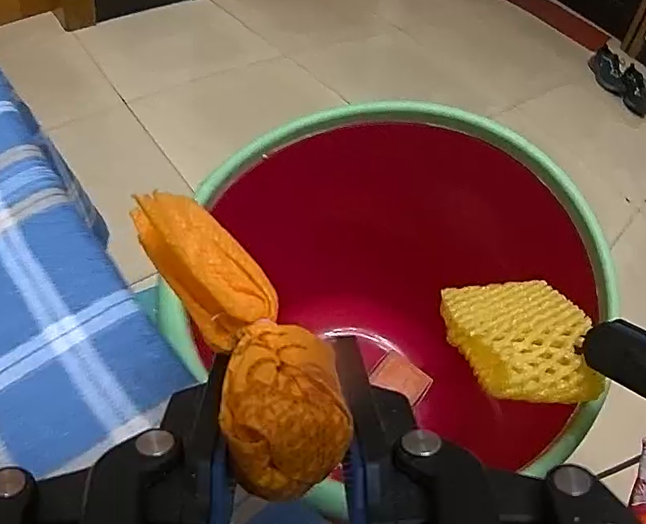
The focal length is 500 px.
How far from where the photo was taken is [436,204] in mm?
346

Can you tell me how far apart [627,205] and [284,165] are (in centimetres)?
127.5

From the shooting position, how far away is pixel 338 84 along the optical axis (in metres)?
1.291

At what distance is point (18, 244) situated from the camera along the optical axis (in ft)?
0.587

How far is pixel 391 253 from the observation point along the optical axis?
0.400 meters

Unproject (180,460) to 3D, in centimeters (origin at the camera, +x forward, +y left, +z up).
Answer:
(7.6, 2.3, -3.4)

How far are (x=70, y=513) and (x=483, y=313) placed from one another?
7.07 inches

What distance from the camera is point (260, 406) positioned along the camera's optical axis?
85 mm

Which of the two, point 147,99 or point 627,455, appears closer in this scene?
point 627,455

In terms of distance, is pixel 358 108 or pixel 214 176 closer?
pixel 214 176

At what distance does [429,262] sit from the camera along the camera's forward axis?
39.1 centimetres

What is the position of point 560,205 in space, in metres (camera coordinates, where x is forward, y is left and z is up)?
(0.274, -0.144, 0.032)

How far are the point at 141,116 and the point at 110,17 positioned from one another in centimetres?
55.7

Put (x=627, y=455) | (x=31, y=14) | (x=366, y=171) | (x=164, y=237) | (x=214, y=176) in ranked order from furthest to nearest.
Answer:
(x=31, y=14) → (x=627, y=455) → (x=366, y=171) → (x=214, y=176) → (x=164, y=237)

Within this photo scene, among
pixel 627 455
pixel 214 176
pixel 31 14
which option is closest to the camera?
pixel 214 176

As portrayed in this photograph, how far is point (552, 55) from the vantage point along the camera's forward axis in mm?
1744

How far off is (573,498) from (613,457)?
898 mm

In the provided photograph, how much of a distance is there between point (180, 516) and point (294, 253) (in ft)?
1.035

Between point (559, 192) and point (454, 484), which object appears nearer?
point (454, 484)

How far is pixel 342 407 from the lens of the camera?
9.0 cm

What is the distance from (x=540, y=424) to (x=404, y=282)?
0.196 meters

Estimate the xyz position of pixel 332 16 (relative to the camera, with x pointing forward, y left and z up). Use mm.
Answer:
(1559, -40, 843)

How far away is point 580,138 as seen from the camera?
1.374m
